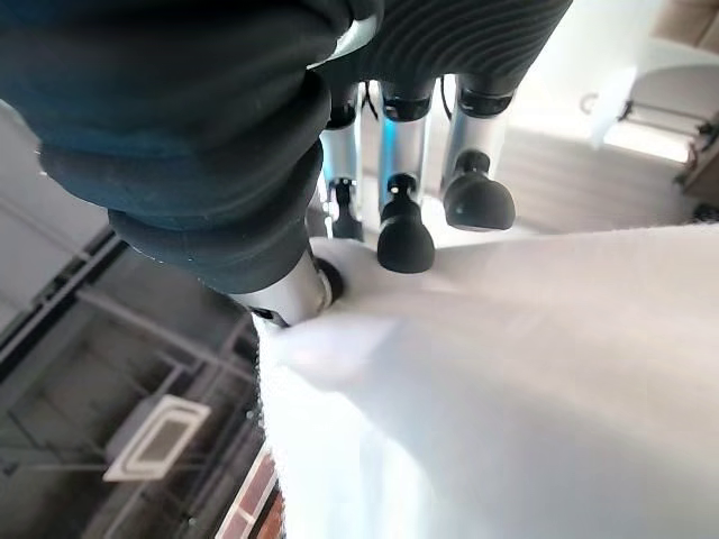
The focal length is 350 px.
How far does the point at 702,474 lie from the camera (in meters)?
0.071

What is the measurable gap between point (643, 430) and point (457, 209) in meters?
0.086

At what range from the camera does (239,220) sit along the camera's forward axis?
61mm

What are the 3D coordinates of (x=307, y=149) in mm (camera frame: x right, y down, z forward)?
(-7, -27, 70)

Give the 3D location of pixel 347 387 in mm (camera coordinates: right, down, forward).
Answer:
(1, 27, 94)

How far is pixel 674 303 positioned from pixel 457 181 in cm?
7.9

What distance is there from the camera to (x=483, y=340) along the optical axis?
10.1 cm

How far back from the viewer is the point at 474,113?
122 mm

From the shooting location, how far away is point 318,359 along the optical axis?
3.82 inches

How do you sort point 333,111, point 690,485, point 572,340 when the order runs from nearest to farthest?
point 690,485, point 572,340, point 333,111

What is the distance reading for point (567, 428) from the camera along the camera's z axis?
0.274 feet

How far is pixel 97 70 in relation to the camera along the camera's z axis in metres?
0.041

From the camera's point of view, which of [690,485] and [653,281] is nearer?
[690,485]

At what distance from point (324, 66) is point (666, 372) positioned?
11.9 cm

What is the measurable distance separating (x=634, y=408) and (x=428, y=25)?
10.3 cm

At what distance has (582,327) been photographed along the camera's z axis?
0.101 meters

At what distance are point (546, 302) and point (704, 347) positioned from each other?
3.9 centimetres

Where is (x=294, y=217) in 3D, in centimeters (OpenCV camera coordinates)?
(-1.0, -1.4, 7.0)

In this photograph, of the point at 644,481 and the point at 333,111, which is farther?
the point at 333,111

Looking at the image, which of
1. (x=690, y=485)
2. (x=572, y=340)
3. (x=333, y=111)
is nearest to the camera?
(x=690, y=485)

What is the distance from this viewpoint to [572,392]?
0.088 metres

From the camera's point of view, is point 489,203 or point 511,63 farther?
point 489,203
